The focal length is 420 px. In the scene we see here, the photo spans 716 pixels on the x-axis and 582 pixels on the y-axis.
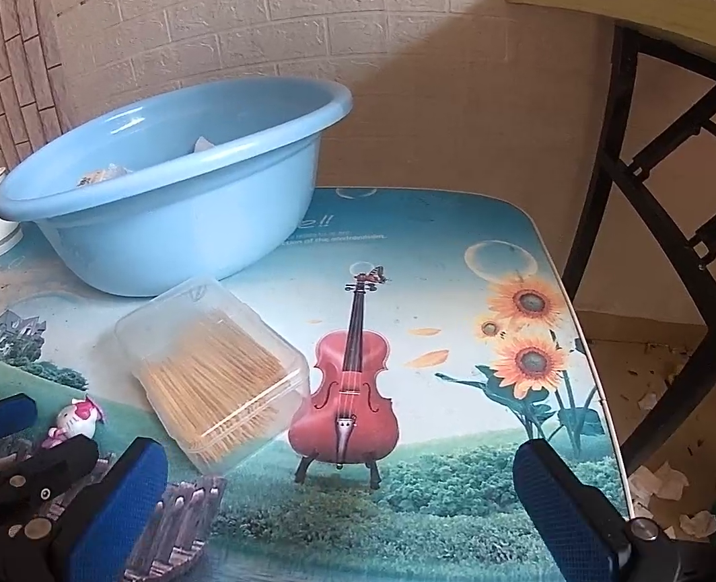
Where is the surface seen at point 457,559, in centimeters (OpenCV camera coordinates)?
(3.6, 9.3, 11.9)

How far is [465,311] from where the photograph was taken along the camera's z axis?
22.2 centimetres

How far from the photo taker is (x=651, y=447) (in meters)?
0.365

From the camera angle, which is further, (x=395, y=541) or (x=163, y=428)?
(x=163, y=428)

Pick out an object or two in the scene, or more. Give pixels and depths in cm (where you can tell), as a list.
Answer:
- basin (178,188)
- toothpick box (212,373): 17.9 cm

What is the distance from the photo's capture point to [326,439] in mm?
162

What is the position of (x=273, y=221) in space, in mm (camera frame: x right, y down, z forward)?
(-49, -41, 238)

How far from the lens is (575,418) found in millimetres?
163

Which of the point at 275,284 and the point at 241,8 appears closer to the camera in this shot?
the point at 275,284

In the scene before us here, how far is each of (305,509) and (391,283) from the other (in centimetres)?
14.1

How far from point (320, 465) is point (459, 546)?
0.208ft

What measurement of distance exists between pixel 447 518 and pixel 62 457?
152mm

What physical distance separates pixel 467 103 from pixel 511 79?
3.54 inches

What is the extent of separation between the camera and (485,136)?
0.669 m

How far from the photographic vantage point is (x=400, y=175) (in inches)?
29.35

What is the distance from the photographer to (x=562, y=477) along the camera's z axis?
0.081 m

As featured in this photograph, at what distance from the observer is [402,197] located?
0.332 metres

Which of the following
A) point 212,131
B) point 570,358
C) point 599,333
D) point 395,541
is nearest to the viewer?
point 395,541
